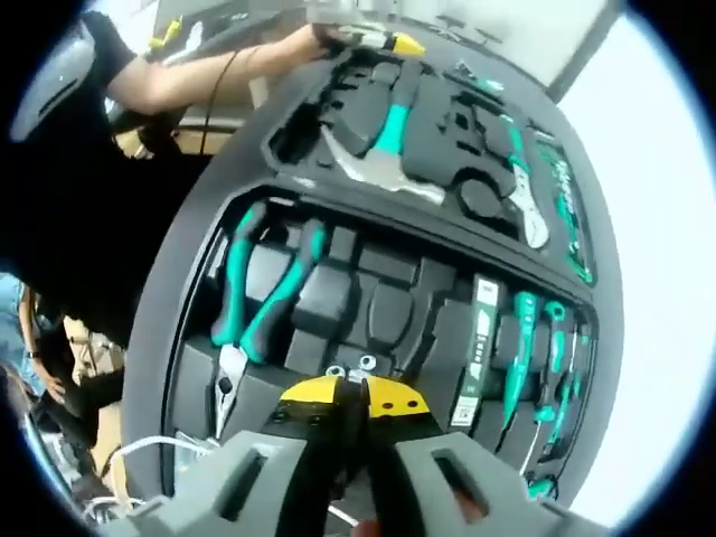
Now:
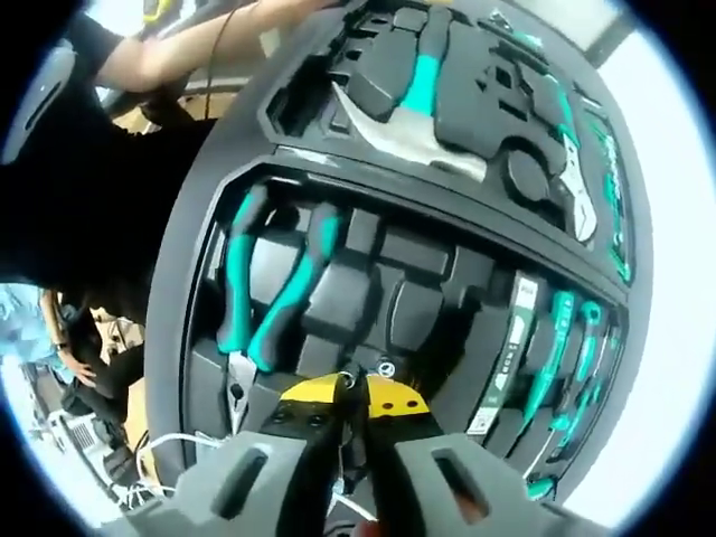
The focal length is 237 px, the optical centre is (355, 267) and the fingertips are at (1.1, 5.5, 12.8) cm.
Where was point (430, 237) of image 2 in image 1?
[399, 251]
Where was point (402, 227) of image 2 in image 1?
[375, 243]
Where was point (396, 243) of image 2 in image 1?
[371, 256]
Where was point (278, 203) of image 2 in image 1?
[271, 221]
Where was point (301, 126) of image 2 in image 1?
[295, 159]
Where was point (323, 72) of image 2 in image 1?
[314, 117]
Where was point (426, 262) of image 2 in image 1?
[397, 272]
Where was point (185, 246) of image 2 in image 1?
[186, 251]
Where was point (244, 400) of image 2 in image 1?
[231, 394]
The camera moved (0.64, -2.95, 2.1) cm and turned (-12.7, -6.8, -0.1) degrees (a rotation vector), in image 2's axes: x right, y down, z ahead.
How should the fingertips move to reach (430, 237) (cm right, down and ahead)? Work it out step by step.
Match in image 1: (399, 251)
Lens distortion: small
With the camera's turn undone = (399, 251) rotated by (12.7, 6.8, 0.1) degrees = (432, 195)
Shift in y = 195 - 237 = -42 px
Pixels from centre = 195 - 267 = -72 px
Depth = (focal length * move down - pixels from centre * move ahead) / shift = (237 * (-2.95) - (-72) * 2.1) / (-42) = (-699.15 - (-151.2)) / (-42) = -547.95 / (-42) = 13.0 cm
Right of the camera ≈ 4.3 cm
Down from the camera ≈ -1.7 cm
From the fingertips = (right, down, depth) - fingertips = (4.3, -1.7, 13.0) - (1.1, 5.5, 12.8) = (3.2, -7.2, 0.2) cm
Is that point where the fingertips would close? no
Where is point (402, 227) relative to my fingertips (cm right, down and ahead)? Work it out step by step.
Match in image 1: (375, 243)
Lens distortion: small
With the camera's turn undone = (375, 243) rotated by (12.7, 6.8, 0.1) degrees = (406, 187)
Shift in y = 187 - 227 = -40 px
Pixels from centre = 187 - 267 = -80 px
Depth = (focal length * move down - pixels from centre * move ahead) / shift = (237 * (-2.95) - (-80) * 2.1) / (-40) = (-699.15 - (-168)) / (-40) = -531.15 / (-40) = 13.3 cm
Right of the camera = (x - centre x) * depth / focal length = (402 - 355) * 13.3 / 237 = 2.6 cm
Down from the camera = (y - centre y) * depth / focal length = (227 - 267) * 13.3 / 237 = -2.2 cm
From the fingertips = (right, down, depth) - fingertips = (2.6, -2.2, 13.3) - (1.1, 5.5, 12.8) = (1.5, -7.7, 0.5) cm
Is that point where the fingertips would close? no
